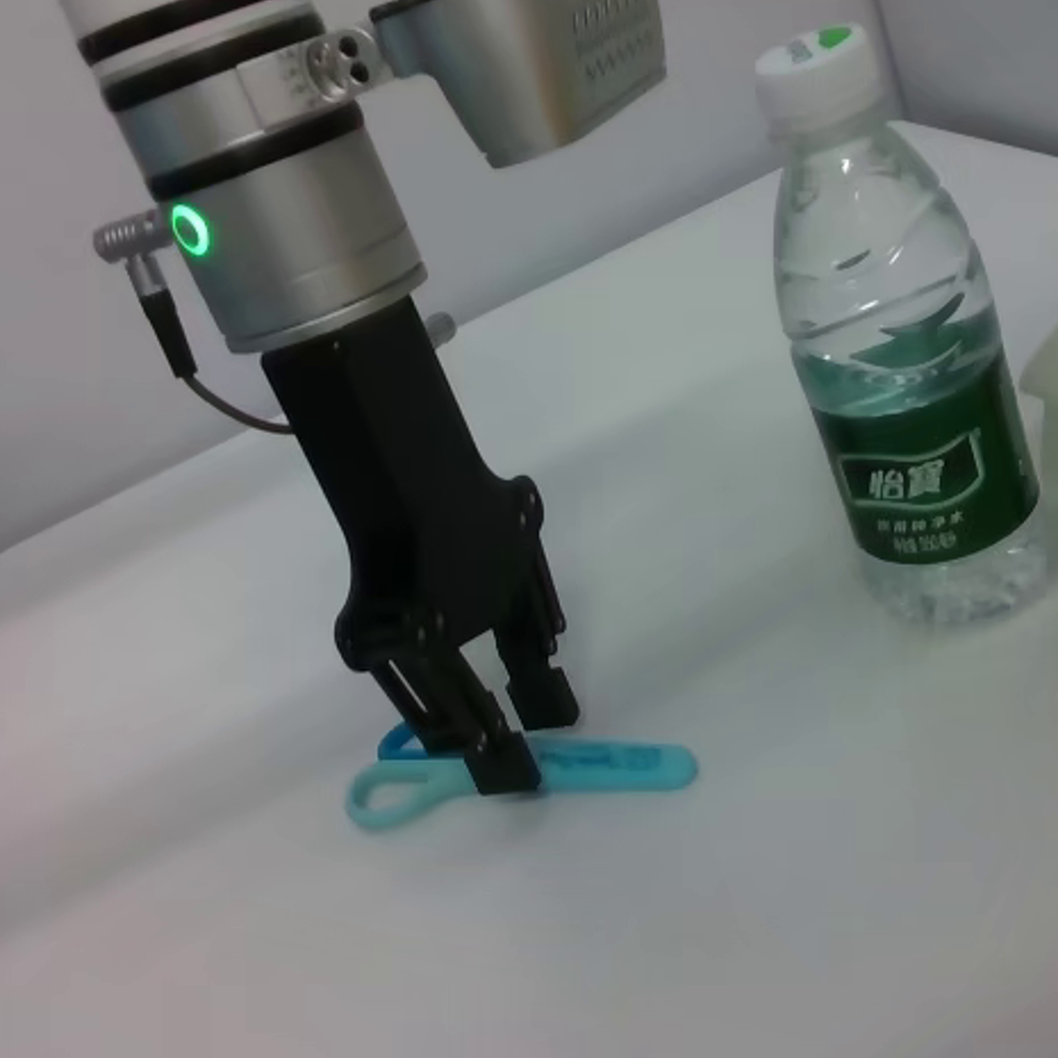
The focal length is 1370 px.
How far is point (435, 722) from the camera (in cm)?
39.0
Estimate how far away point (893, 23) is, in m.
0.843
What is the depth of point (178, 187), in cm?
32.5
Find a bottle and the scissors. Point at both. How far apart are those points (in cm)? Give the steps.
Bottle: at (911, 401), depth ≈ 37.6 cm
Scissors: at (617, 763), depth ≈ 41.9 cm
Offset in the image plane ≈ 13.5 cm
Depth offset = 41.9 - 37.6 = 4.3 cm
Straight-line distance = √(offset in the image plane² + depth offset²) = √(13.5² + 4.3²) = 14.2 cm
